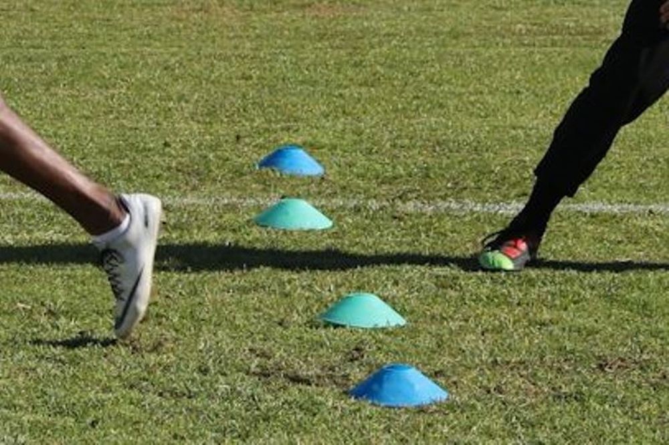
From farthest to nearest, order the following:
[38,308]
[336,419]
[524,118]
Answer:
[524,118], [38,308], [336,419]

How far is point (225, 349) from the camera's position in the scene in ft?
31.7

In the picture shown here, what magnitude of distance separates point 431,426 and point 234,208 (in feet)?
17.1

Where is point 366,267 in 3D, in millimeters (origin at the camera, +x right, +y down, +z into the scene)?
(123, 173, 11751)

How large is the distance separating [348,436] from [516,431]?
483 millimetres

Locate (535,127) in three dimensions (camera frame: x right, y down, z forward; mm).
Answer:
(1140, -539, 17269)

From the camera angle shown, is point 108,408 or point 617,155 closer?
point 108,408

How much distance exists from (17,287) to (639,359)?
8.13ft

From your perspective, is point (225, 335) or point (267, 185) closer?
point (225, 335)

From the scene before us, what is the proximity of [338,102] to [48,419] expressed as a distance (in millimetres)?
10353

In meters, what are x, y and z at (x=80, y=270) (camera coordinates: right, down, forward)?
(-0.95, 0.18, 11.45)

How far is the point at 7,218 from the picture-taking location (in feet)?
42.7

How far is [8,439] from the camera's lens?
8.16 metres

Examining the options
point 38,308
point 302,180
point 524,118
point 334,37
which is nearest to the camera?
point 38,308

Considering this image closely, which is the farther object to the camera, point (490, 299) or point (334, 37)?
point (334, 37)

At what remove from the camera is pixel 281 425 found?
845cm

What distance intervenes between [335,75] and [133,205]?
11.2 m

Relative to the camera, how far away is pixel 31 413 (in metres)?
8.57

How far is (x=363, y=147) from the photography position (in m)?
16.1

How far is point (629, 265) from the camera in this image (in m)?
11.9

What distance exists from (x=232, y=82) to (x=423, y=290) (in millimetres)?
9022

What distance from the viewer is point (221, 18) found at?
86.8ft

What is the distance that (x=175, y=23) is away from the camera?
2589 cm
